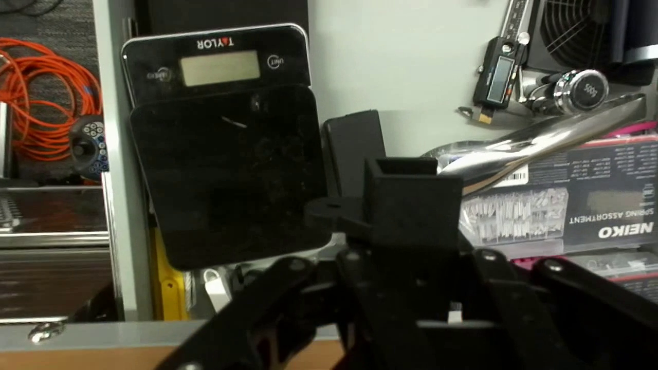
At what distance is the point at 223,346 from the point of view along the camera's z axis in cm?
8.5

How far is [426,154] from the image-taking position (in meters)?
0.365

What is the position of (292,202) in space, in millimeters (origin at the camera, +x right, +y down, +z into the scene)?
(-34, 14, 332)

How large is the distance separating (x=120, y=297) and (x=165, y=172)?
0.116 metres

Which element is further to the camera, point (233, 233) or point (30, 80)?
point (30, 80)

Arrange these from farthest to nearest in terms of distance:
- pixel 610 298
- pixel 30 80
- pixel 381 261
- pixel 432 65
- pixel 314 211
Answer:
pixel 30 80 > pixel 432 65 > pixel 314 211 > pixel 381 261 > pixel 610 298

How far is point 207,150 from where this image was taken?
314mm

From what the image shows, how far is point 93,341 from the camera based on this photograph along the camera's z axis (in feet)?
0.876

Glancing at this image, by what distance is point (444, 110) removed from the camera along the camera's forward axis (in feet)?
1.195

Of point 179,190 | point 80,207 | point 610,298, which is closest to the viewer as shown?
point 610,298

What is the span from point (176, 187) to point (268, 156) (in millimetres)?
82

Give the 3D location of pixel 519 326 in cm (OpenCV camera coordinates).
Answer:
(4.3, 3.2, 8.7)

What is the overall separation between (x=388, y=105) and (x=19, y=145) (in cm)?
118.4

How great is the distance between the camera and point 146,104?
305 millimetres

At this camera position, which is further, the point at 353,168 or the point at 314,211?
the point at 353,168

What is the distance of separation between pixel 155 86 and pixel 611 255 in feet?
1.434

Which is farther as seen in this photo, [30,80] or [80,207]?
[30,80]

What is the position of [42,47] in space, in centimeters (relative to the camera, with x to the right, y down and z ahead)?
(-80.6, -39.0, 105.7)

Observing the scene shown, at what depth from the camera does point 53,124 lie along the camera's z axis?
1.074 metres

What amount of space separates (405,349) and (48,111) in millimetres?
1306

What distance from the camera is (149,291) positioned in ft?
1.111

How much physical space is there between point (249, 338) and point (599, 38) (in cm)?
41.3

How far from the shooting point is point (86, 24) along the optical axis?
106.7cm
